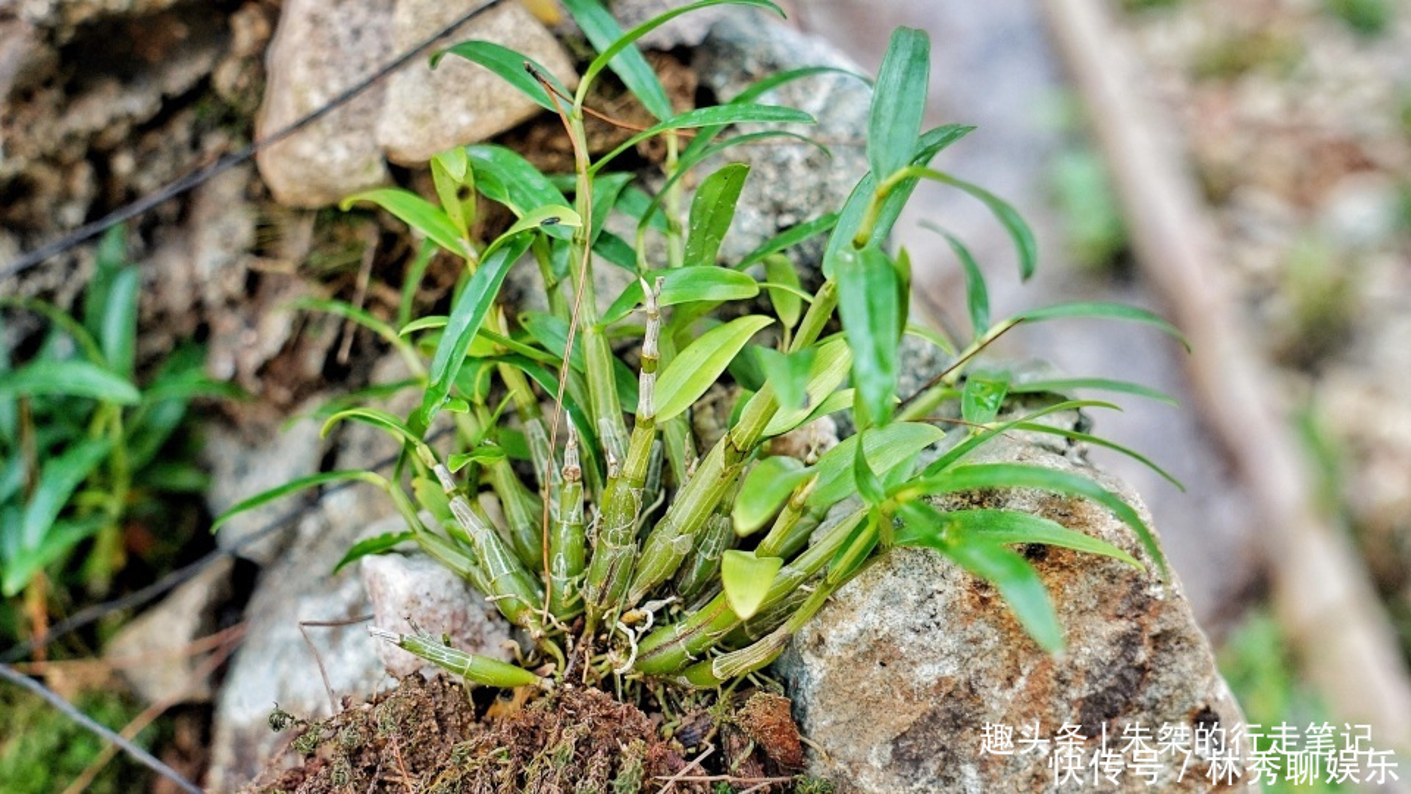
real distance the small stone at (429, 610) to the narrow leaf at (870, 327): 6.3 in
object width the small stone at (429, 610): 1.3 in
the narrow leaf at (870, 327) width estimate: 0.5 in
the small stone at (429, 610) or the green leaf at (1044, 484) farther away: the small stone
